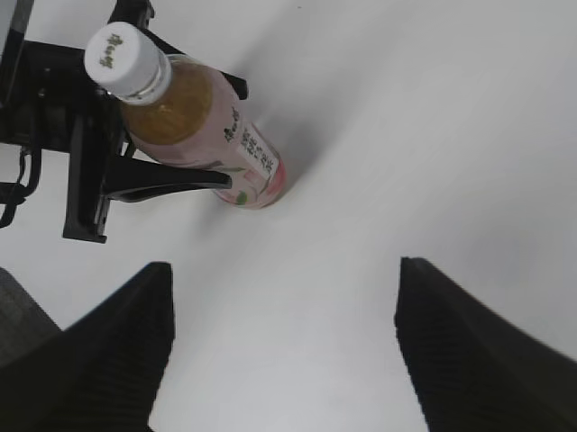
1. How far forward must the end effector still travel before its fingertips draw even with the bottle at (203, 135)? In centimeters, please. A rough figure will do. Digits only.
12
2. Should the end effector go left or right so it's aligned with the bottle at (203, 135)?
left
